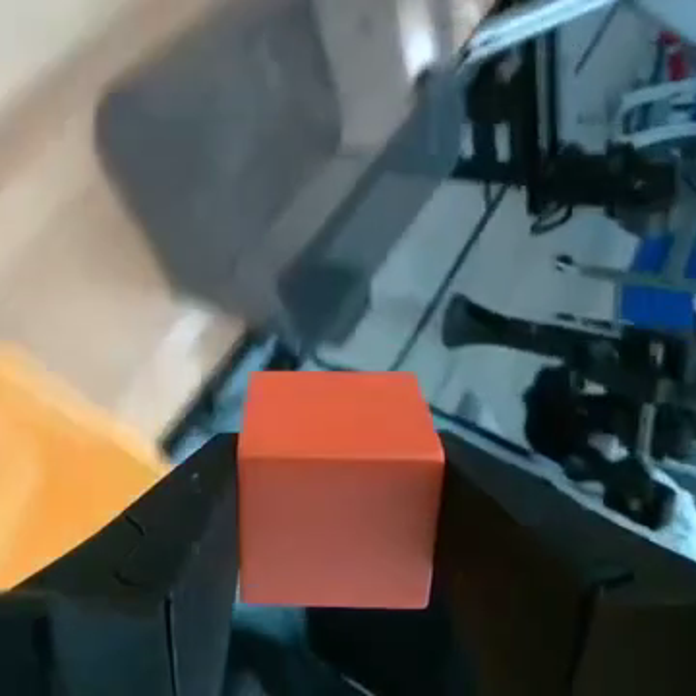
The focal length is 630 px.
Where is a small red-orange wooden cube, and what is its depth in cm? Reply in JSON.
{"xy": [337, 445], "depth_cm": 9.0}
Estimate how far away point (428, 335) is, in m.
2.743
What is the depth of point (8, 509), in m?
0.276
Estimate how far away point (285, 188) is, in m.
0.383
